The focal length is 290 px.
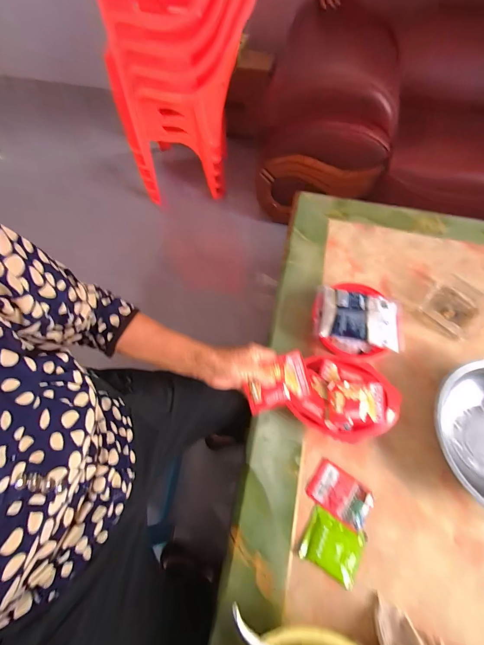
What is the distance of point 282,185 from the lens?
123.1cm

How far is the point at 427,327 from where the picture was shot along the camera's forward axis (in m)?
0.648

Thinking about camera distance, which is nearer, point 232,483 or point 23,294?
point 23,294

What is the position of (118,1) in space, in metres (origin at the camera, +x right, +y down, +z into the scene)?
(-0.375, -0.972, 0.891)

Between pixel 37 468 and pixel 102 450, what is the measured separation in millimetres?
121

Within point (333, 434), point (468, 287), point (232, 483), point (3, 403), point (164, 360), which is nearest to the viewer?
point (3, 403)

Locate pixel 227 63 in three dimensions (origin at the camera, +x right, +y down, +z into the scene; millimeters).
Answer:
(-53, -940, 1066)

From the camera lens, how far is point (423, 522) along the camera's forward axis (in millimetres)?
494

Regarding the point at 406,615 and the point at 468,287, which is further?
the point at 468,287

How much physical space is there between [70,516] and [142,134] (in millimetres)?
1330

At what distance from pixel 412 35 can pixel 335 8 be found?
35.7cm

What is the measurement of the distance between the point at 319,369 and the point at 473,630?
1.382 ft

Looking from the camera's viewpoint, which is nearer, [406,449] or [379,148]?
[406,449]

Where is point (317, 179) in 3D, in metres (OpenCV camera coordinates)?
(0.300, -0.564, 1.158)

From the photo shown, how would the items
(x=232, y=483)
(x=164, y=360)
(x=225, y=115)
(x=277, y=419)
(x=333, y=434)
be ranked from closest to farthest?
1. (x=164, y=360)
2. (x=333, y=434)
3. (x=277, y=419)
4. (x=232, y=483)
5. (x=225, y=115)

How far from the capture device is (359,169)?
108.6 centimetres

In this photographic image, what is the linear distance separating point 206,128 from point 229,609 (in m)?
1.450

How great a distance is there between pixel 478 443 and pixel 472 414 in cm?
5.3

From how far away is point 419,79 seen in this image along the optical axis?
1.365 meters

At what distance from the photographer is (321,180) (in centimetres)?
116.2

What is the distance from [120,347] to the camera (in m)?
0.407

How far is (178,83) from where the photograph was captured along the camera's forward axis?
1.057 metres

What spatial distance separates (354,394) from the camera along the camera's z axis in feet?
1.702
